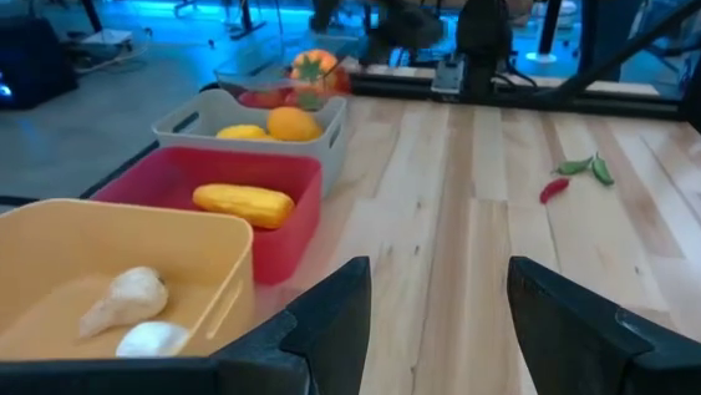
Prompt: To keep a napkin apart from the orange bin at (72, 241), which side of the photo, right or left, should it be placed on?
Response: Right.

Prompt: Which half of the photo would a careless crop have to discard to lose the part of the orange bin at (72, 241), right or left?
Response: Left.

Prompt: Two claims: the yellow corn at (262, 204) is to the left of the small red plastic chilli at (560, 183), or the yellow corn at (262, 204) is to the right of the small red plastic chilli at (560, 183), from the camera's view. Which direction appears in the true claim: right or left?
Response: Left.

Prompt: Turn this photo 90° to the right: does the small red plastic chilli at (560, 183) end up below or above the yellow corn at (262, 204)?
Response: Below.

